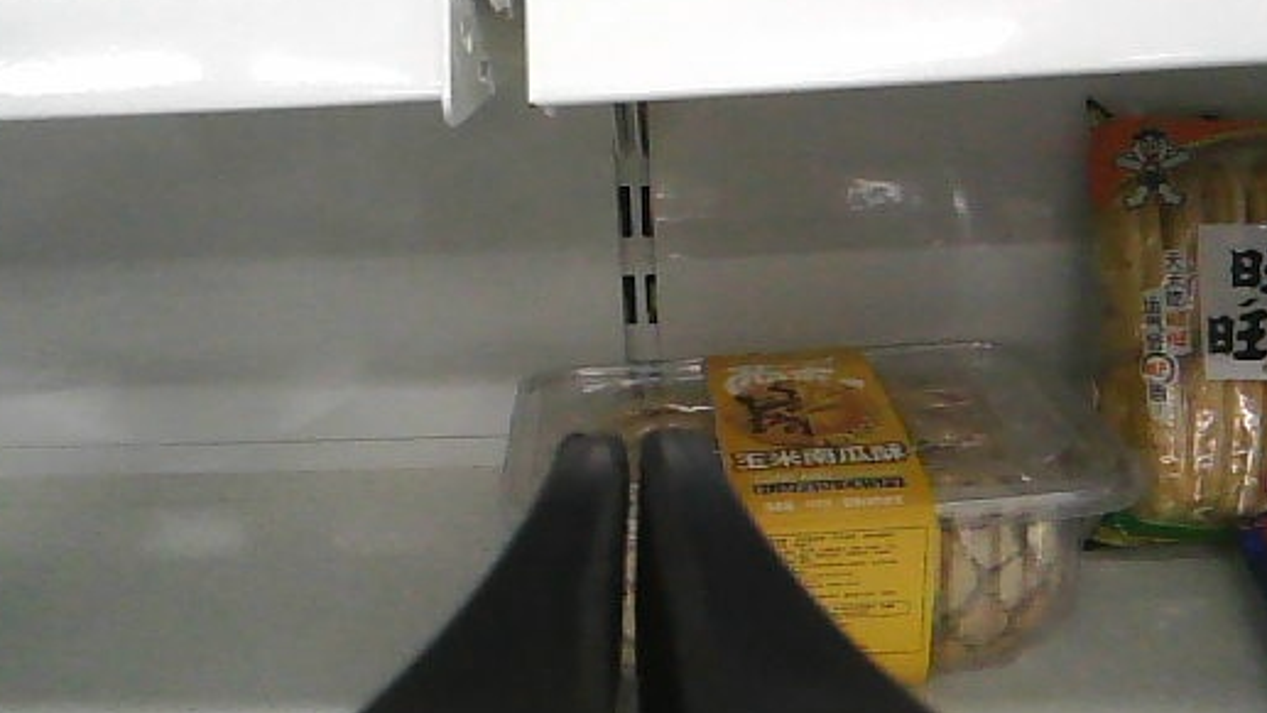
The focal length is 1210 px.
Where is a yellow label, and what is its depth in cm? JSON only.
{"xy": [822, 466], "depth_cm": 45.3}
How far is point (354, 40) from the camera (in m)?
0.259
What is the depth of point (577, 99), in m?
0.232
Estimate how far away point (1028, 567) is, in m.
0.447
